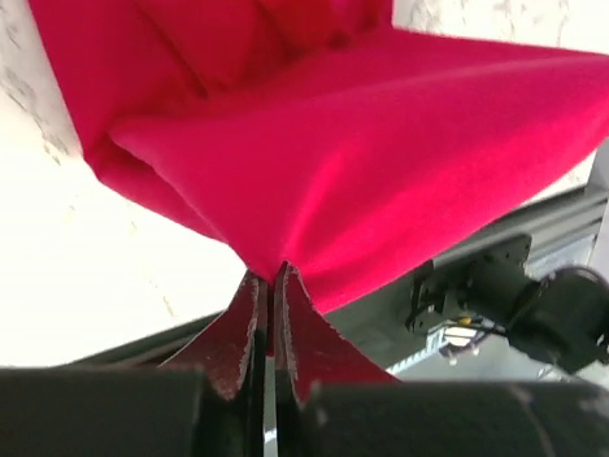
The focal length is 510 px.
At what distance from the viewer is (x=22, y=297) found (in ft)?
0.927

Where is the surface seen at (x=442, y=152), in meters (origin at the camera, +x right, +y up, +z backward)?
(0.047, 0.026, -0.178)

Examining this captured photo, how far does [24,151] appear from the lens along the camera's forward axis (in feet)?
0.834

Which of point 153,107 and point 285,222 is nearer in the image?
point 285,222

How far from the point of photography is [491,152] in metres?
0.188

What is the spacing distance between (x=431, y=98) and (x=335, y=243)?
0.239ft

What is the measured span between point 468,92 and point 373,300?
0.315 meters

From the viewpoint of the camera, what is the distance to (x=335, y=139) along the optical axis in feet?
0.561

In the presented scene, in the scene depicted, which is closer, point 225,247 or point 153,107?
point 153,107

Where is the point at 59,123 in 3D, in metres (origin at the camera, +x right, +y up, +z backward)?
(-0.130, 0.055, -0.260)

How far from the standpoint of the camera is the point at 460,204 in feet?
0.622

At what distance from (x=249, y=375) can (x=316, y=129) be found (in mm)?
116

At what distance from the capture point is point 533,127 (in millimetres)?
198

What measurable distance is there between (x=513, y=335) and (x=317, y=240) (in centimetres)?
42.2

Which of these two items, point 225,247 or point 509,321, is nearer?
point 225,247

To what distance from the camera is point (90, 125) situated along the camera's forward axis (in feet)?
0.860

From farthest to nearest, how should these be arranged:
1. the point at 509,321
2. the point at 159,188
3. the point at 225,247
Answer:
1. the point at 509,321
2. the point at 225,247
3. the point at 159,188

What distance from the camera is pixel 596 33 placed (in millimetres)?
562

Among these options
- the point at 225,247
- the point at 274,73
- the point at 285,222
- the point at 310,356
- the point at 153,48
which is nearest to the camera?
the point at 310,356

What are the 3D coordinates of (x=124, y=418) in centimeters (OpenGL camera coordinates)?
(-1.1, -1.2, -3.2)

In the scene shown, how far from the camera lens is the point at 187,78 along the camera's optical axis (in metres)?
0.286

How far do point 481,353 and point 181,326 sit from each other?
0.451 m

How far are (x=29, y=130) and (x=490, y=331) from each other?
1.692ft
